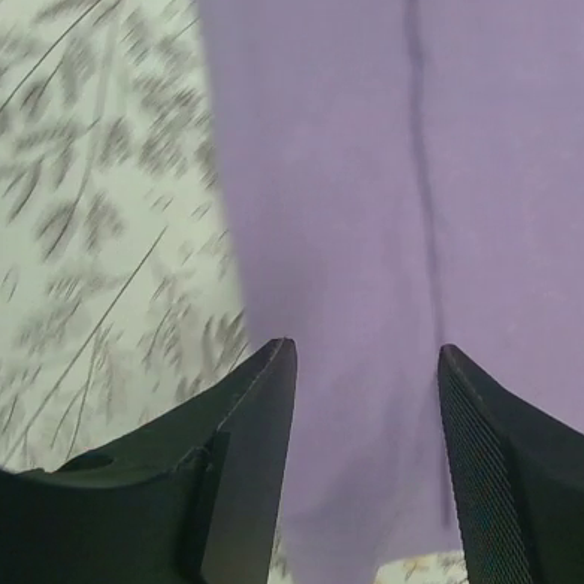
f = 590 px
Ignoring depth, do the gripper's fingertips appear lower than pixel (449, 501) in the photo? Nope.
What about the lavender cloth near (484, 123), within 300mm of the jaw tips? Yep.
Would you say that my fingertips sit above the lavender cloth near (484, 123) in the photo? Nope.
